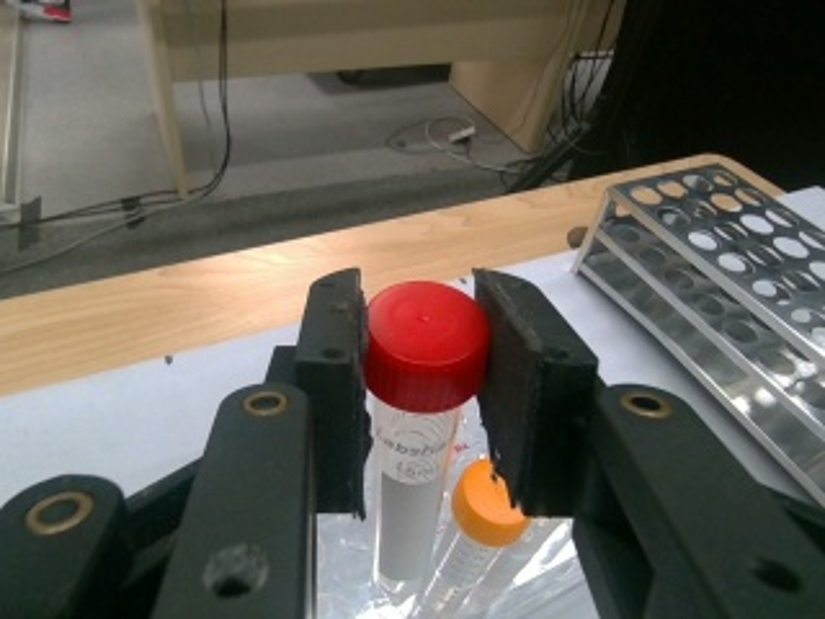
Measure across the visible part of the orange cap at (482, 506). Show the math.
Physical span: about 2.1 cm
Endpoints: (463, 475), (507, 545)
Span in the image = sqrt((507 - 463)^2 + (545 - 475)^2) = 83 px
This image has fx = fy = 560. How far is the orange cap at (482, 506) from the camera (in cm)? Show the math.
Depth = focal length * physical span / span in the image = 560 * 2.1 / 83 = 14.2 cm
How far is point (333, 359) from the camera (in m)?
0.077
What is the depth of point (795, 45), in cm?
102.6
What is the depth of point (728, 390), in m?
0.314
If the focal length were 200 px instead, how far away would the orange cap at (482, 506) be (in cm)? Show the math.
Depth = focal length * physical span / span in the image = 200 * 2.1 / 83 = 5.1 cm
